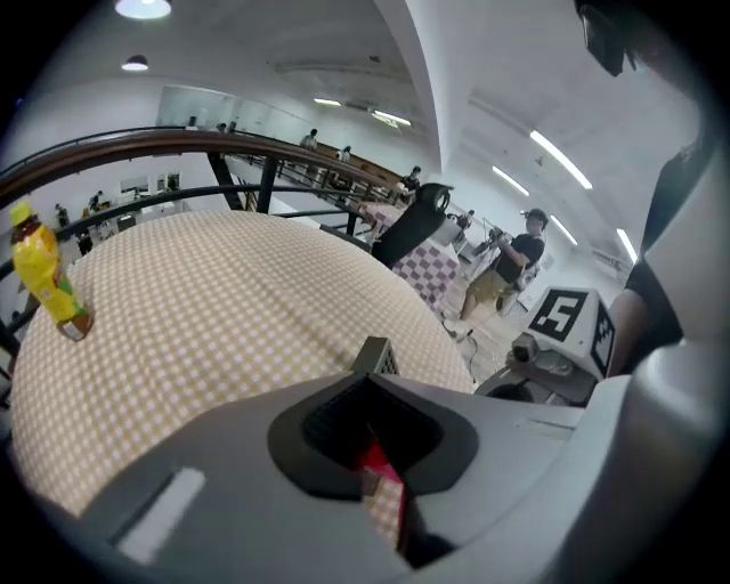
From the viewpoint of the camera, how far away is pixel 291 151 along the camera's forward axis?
2.481ft

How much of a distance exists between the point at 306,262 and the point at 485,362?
281.9cm

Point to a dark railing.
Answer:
(171, 142)

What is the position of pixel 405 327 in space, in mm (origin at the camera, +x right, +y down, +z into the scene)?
(109, 109, 445)

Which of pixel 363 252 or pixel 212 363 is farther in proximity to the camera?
pixel 363 252

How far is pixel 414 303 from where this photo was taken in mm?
547

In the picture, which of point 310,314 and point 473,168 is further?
point 473,168

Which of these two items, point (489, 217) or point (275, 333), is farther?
point (489, 217)

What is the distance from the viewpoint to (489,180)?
15.346ft

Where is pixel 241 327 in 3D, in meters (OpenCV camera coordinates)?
(-0.217, 0.071, 0.259)

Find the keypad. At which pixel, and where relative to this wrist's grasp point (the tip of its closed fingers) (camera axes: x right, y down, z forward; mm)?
(373, 356), offset (2, 25, 76)

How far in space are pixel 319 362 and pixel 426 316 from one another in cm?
37.2

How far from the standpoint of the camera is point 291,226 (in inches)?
22.69

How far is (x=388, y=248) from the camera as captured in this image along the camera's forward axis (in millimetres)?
1076

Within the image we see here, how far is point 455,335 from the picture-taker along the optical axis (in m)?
2.43

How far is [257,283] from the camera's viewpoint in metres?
0.34

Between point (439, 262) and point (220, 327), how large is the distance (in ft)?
4.87

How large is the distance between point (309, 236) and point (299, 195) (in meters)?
4.37

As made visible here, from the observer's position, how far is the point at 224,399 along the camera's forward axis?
16.5cm
